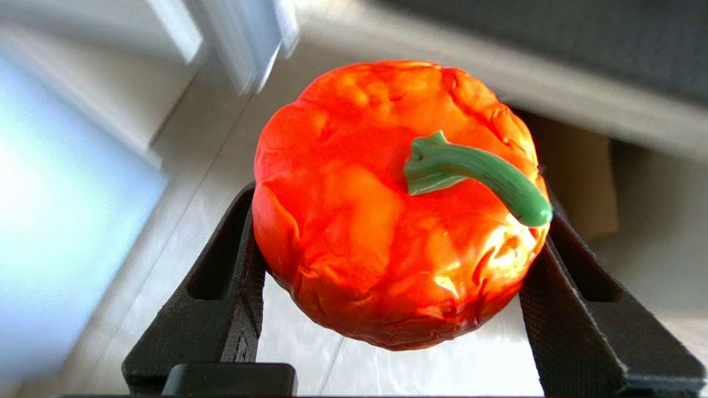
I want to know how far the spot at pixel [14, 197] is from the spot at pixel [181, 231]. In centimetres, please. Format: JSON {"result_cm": 44.5}
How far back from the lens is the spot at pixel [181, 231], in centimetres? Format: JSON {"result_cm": 114.6}
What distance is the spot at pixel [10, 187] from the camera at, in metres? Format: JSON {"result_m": 0.721}
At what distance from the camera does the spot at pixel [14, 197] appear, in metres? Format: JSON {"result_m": 0.735}
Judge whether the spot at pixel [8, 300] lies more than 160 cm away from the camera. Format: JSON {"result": false}
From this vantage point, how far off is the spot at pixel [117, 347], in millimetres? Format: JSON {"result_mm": 1035}
